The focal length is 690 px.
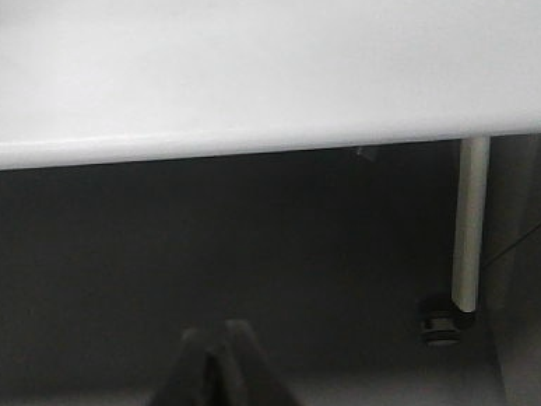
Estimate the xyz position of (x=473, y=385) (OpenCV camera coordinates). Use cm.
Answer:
(30.5, 27.6, 108.8)

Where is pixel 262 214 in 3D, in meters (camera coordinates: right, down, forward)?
(-0.014, 0.020, 1.155)

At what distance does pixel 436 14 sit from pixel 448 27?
0.011 metres

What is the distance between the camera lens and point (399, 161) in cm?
120.3

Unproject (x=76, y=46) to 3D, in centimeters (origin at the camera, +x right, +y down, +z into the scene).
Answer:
(-12.1, -9.8, 42.2)

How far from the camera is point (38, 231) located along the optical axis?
43.66 inches

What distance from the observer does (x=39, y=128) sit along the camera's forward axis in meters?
0.400

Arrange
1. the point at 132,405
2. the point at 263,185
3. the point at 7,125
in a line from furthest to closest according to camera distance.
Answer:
the point at 263,185 → the point at 132,405 → the point at 7,125

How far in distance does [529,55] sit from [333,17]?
0.399ft

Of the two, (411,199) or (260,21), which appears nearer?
(260,21)

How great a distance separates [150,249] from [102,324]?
0.459ft

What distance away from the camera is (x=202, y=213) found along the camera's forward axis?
1146 mm

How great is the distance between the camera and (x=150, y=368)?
1.061 meters

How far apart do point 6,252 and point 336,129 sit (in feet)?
2.738

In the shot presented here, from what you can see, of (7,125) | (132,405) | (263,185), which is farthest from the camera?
(263,185)

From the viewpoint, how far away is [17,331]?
3.477 feet

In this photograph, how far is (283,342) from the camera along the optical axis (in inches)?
43.03

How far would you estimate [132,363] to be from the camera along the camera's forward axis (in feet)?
3.483

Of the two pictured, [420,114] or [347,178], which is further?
[347,178]

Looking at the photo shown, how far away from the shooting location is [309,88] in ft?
1.387

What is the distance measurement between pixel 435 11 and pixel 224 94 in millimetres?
147

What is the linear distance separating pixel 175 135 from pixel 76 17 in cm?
10.5

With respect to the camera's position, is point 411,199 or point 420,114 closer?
point 420,114
